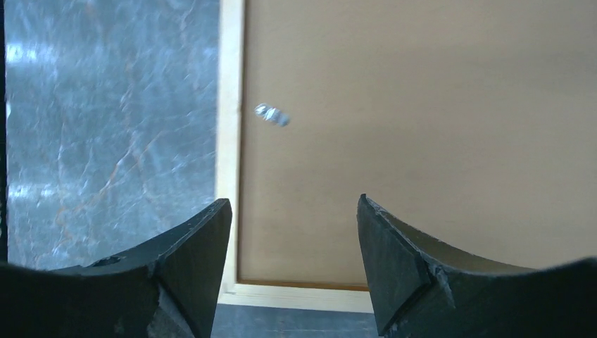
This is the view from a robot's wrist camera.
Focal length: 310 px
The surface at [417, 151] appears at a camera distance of 206 mm.
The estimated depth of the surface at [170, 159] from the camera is 221 mm.
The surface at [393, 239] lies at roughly 93 mm from the camera.
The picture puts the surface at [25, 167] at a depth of 225 mm.
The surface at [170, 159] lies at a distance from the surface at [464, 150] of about 206 mm.
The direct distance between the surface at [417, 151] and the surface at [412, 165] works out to 10 mm.
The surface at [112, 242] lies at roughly 226 mm from the camera.
